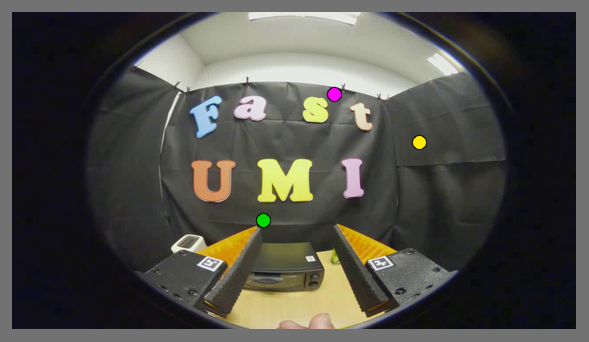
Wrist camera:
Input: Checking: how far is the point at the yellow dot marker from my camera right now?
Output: 78.4 cm
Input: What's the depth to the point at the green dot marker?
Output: 83.5 cm
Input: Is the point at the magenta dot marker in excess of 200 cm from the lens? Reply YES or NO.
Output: NO
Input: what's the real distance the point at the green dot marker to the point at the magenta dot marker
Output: 129.0 cm
